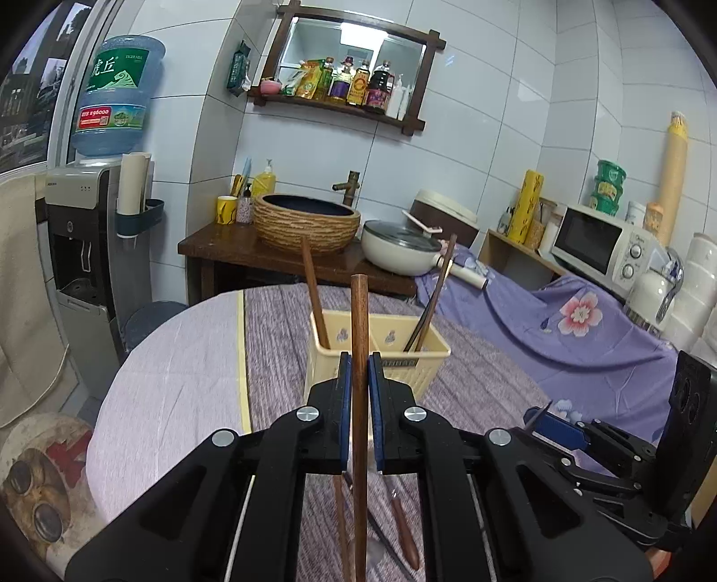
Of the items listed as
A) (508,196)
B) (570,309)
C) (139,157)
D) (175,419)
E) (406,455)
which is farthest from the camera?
(508,196)

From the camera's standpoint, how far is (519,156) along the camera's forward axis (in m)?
1.146

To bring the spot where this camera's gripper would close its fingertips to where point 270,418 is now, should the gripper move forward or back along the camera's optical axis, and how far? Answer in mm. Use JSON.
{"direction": "forward", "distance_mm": 185}

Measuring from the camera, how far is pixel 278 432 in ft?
0.230

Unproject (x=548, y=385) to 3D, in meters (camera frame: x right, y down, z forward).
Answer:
(0.558, 0.283, 0.635)

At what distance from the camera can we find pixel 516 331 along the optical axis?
2.506 ft

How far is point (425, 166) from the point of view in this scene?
1157mm

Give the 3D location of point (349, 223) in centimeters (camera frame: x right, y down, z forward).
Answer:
(-2.9, -21.3, 87.4)

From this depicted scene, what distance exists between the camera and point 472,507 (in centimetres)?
4.2

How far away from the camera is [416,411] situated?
0.079 meters

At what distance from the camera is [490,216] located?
128.7 cm

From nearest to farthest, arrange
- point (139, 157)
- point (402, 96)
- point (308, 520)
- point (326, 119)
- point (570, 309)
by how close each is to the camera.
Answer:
1. point (308, 520)
2. point (139, 157)
3. point (570, 309)
4. point (402, 96)
5. point (326, 119)

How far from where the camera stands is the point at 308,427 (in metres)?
0.073

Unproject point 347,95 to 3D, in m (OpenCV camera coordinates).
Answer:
(-0.042, -0.785, 0.920)

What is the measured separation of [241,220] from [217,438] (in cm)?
112.0

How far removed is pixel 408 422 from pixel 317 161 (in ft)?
3.962

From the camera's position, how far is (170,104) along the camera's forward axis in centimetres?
58.5

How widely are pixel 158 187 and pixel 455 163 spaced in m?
1.248

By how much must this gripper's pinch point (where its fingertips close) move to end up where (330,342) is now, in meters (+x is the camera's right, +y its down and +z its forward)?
(-0.031, 0.026, 0.178)

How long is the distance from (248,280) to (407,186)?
0.806 meters

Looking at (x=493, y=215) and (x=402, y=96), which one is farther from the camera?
(x=493, y=215)

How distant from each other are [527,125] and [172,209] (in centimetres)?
167.0

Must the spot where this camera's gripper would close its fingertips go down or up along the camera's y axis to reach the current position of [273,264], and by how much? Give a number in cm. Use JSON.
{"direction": "up", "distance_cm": 10.8}

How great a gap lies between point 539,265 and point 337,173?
39.29 inches

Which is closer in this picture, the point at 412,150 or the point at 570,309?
the point at 570,309

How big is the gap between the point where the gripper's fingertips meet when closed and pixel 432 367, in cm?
17.0

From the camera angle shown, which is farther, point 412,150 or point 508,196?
point 508,196
